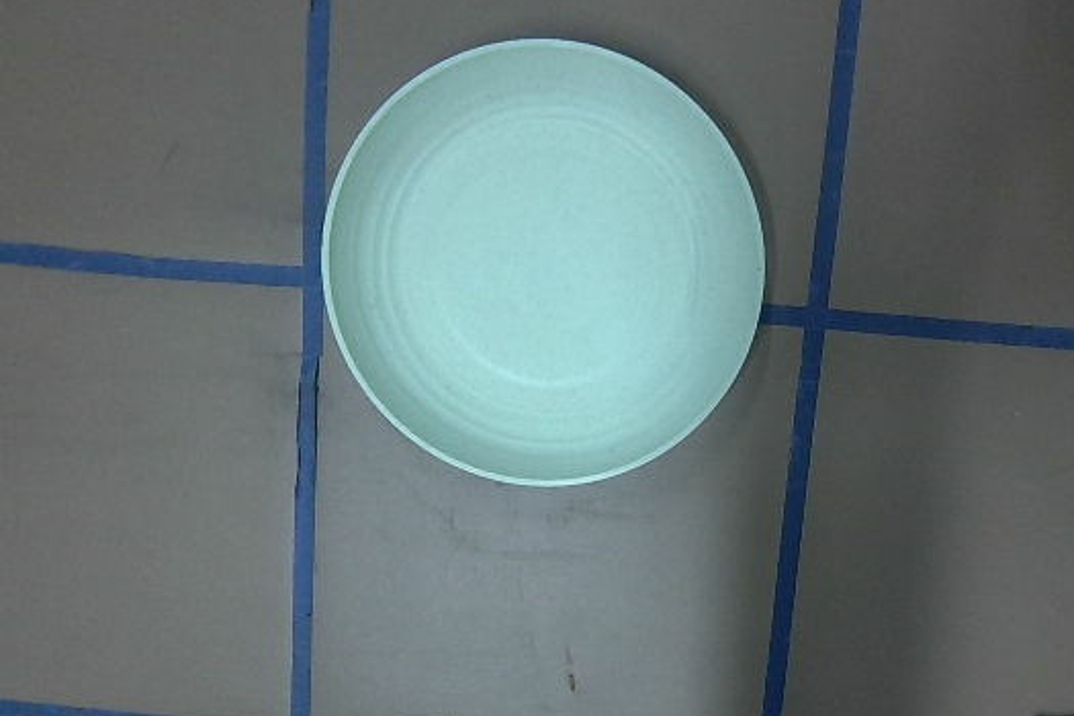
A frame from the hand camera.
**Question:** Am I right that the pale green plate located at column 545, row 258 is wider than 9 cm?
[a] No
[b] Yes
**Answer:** [b]

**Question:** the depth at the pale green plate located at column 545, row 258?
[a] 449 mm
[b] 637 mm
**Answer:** [a]

